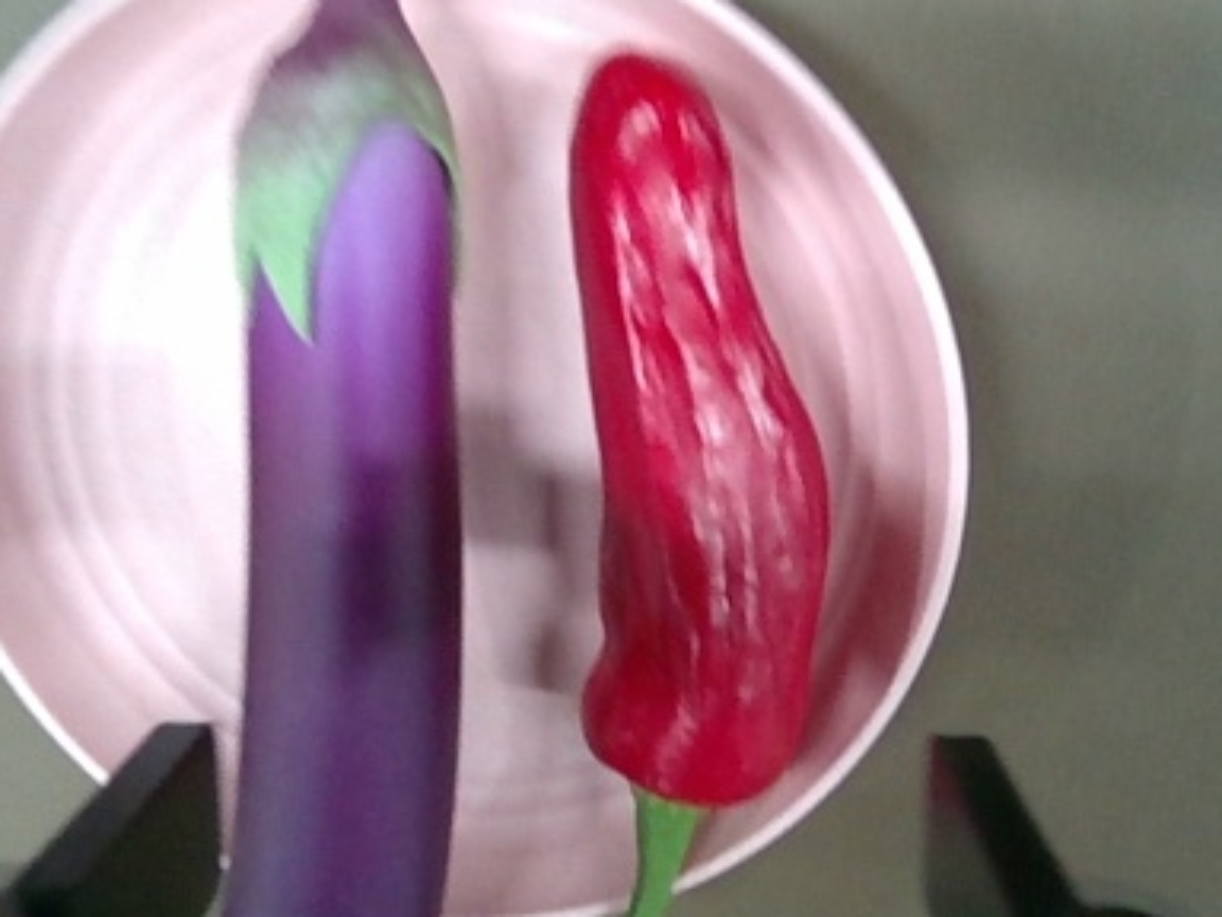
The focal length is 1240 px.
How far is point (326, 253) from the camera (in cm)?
19.2
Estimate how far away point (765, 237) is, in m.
0.221
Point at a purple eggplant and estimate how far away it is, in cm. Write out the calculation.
Pixel: (348, 717)
Endpoints: (252, 483), (455, 495)
Size in pixels = √((455 − 252)² + (495 − 483)²) = 203 px
Real size ≈ 3.3 cm
Depth = focal length × real size ÷ size in pixels = 1240 × 3.3 ÷ 203 = 20.2 cm
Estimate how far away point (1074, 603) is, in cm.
24.5
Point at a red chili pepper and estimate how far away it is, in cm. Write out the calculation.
Pixel: (695, 708)
Endpoints: (678, 866), (710, 106)
Size in pixels = √((710 − 678)² + (866 − 106)²) = 761 px
Real size ≈ 14.1 cm
Depth = focal length × real size ÷ size in pixels = 1240 × 14.1 ÷ 761 = 23.0 cm
